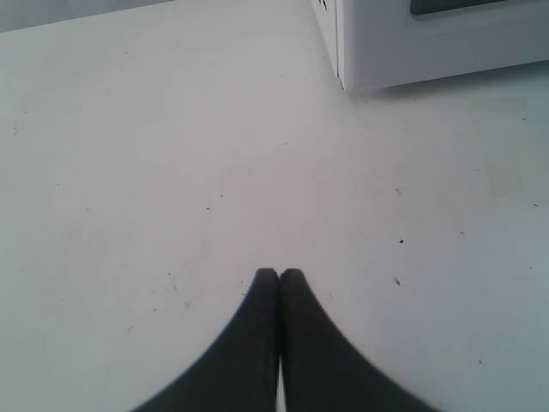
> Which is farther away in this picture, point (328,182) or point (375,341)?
Point (328,182).
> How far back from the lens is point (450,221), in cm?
30.8 centimetres.
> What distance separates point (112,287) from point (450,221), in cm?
24.7 centimetres.
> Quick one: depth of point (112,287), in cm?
30.1 centimetres.
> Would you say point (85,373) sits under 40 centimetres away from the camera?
Yes.
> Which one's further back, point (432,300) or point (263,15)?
Point (263,15).
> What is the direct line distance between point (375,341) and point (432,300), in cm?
4.7 centimetres.
